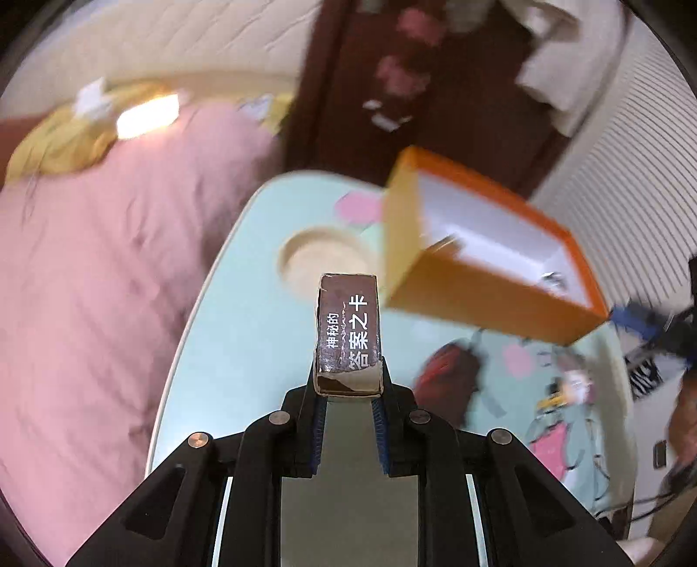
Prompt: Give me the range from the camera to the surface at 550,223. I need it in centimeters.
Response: about 22.8 cm

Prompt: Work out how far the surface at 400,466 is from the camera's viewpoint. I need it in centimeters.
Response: about 6.3 cm

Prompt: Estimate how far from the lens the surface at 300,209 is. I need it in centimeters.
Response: about 21.4 cm

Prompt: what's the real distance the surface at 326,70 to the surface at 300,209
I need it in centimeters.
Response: about 52.4 cm

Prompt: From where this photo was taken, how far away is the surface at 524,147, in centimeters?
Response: about 57.8 cm

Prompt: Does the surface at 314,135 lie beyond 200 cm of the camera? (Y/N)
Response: N

